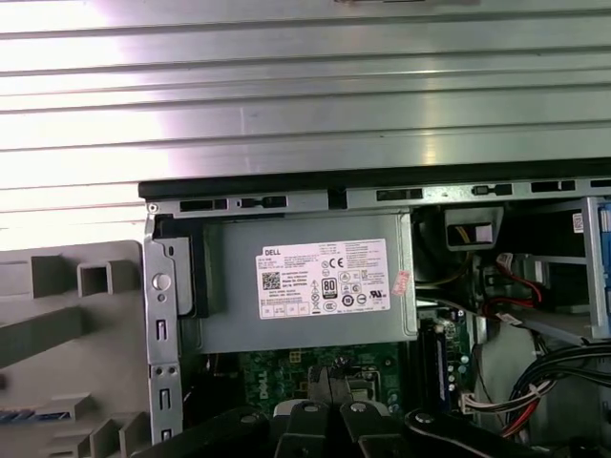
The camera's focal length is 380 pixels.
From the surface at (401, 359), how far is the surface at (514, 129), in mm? 263
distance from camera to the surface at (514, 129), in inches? 15.4
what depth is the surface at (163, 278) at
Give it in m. 0.210
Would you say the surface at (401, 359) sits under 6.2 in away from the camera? no
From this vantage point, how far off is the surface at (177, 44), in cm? 38.5
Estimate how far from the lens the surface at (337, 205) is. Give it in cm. 21.7
